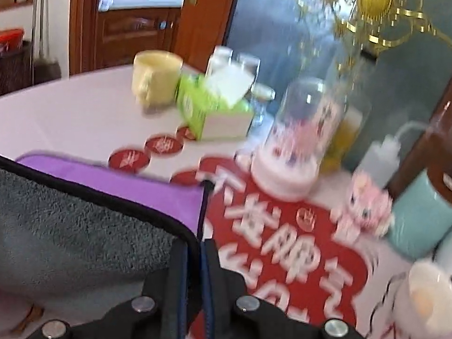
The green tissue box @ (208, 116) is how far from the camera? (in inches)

Approximately 18.2 in.

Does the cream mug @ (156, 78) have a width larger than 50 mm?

yes

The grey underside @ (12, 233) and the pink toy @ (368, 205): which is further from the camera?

My answer is the pink toy.

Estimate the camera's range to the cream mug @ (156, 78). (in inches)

19.5 in from the camera.

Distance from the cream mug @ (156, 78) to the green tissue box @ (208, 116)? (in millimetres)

I'd say 125 mm.

